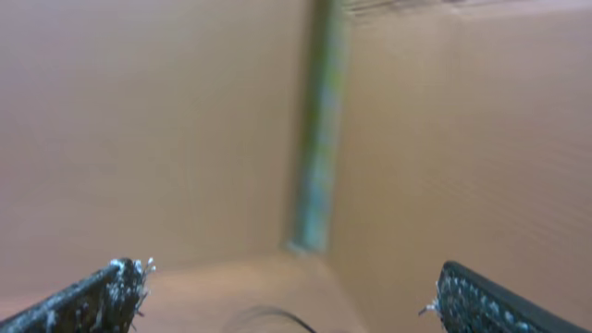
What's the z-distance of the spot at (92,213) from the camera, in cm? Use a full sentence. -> The spot at (92,213) has a depth from the camera of 45.2 centimeters.
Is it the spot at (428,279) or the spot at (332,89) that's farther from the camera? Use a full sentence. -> Given the spot at (428,279) and the spot at (332,89), the farther one from the lens is the spot at (332,89).
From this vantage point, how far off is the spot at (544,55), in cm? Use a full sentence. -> The z-distance from the camera to the spot at (544,55) is 21.4 centimeters.
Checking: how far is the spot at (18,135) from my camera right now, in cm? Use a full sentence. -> Relative to the camera, the spot at (18,135) sits at a depth of 39.3 centimeters.
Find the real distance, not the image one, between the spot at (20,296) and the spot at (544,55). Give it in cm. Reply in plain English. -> Straight-line distance, the spot at (20,296) to the spot at (544,55): 70.6 centimeters.
